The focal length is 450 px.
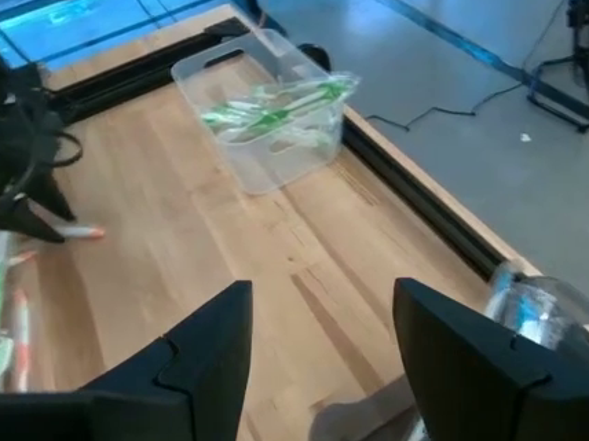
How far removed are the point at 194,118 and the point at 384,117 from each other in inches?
55.04

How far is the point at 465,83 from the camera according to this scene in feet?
6.330

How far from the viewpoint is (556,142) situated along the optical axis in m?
1.622

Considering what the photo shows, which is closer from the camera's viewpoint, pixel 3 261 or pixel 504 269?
pixel 504 269

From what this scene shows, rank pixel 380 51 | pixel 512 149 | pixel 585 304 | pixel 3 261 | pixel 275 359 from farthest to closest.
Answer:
pixel 380 51
pixel 512 149
pixel 3 261
pixel 275 359
pixel 585 304

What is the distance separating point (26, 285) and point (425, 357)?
473 millimetres

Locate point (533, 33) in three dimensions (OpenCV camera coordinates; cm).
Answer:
(112.6, -88.4, 208.9)

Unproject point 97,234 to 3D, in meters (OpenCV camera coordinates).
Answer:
(-0.215, 0.015, 0.479)

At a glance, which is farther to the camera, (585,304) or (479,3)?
(479,3)

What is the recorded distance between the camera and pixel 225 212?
47.9 cm

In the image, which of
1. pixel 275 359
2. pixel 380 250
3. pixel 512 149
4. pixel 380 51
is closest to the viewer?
pixel 275 359

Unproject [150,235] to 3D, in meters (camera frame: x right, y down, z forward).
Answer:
(-0.154, 0.016, 0.472)

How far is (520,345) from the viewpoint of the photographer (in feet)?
0.230

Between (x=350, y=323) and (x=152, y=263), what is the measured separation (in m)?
0.208

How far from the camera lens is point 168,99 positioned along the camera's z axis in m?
0.635

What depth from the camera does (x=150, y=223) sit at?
0.484m

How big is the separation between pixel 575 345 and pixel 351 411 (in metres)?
0.154

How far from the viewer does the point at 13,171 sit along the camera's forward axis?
1.305ft

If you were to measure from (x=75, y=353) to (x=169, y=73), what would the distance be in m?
0.439

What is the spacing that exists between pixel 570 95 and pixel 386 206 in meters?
1.693

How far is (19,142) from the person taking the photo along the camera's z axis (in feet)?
1.265

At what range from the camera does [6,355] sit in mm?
384

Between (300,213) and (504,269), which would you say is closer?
(504,269)
